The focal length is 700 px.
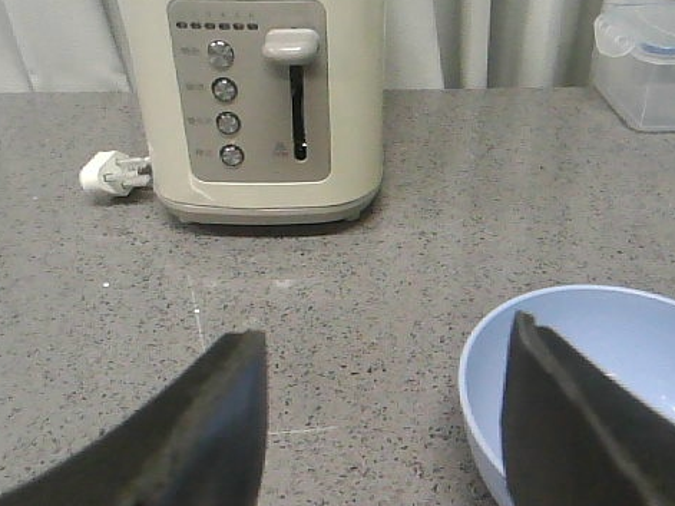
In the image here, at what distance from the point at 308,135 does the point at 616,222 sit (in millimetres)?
217

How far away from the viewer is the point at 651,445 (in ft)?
0.25

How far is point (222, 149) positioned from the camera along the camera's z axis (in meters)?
0.42

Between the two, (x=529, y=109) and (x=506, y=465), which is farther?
(x=529, y=109)

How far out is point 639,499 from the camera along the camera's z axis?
2.79 inches

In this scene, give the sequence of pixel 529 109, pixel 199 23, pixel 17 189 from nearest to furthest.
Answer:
pixel 199 23
pixel 17 189
pixel 529 109

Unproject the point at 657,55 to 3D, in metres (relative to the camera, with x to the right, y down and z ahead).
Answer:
(0.249, -0.154, 0.528)

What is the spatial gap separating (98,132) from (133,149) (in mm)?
48

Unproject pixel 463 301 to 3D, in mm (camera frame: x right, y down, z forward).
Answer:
(72, 28, 401)

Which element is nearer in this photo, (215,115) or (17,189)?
(215,115)

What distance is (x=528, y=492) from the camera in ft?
0.34

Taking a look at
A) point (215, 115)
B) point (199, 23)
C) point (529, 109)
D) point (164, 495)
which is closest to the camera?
point (164, 495)

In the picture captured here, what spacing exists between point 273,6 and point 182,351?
7.32 inches

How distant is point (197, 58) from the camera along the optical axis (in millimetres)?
384

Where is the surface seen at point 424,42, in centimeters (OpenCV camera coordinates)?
(8.1, -19.5, 63.6)

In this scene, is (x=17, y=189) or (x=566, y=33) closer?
(x=17, y=189)

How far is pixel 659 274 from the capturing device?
16.36 inches

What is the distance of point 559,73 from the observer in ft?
2.23

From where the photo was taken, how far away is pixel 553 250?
43.9 centimetres

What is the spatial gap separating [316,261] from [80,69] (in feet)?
1.16

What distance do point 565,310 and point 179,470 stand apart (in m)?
0.27

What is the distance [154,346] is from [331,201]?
136 mm

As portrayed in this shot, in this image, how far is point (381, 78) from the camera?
42.0 centimetres
